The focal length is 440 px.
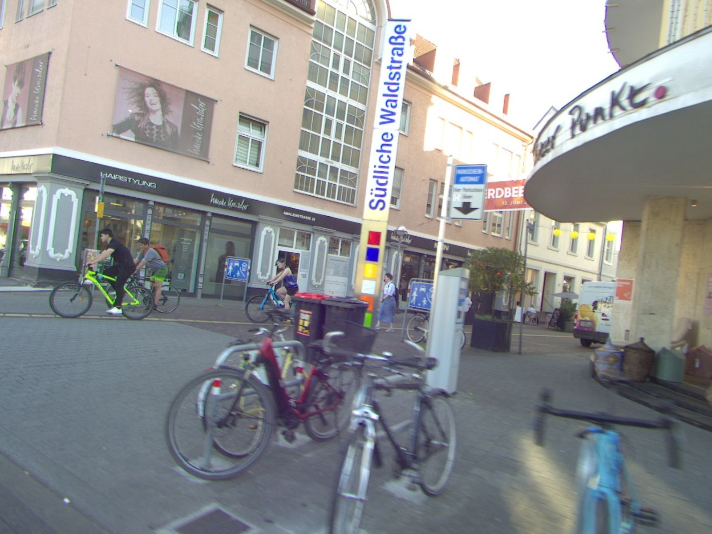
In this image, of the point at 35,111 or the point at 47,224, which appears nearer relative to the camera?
the point at 47,224

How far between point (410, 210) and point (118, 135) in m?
12.5

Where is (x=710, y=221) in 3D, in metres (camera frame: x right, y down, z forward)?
(7.55, -0.93, 9.05)

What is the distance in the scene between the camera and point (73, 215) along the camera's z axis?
13.5 metres

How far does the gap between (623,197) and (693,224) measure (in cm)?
249

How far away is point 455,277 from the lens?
20871mm

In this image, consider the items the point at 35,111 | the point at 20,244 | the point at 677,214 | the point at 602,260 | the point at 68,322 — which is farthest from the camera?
the point at 602,260

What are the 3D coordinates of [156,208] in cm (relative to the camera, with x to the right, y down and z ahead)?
(-685, -194, 1549)

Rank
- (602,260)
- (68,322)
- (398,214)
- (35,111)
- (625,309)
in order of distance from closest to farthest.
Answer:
(68,322), (625,309), (35,111), (398,214), (602,260)

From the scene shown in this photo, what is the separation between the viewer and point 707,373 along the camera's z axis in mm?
7976

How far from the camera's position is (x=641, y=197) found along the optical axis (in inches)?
327

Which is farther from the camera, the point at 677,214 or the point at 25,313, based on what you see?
the point at 25,313

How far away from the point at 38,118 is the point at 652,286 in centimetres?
1687

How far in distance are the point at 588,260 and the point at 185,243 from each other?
28.8 meters

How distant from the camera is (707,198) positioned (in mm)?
7661

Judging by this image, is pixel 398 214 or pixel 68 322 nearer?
pixel 68 322

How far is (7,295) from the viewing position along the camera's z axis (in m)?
11.3

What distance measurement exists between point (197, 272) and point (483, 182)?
1262 centimetres

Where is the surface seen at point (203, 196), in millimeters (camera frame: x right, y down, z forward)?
(-5276, -2365, 15579)

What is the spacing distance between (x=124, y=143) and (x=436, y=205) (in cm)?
1408

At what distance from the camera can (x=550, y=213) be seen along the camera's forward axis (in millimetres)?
11095

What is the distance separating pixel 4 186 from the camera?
1560 cm

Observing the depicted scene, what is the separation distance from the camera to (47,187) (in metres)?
13.2
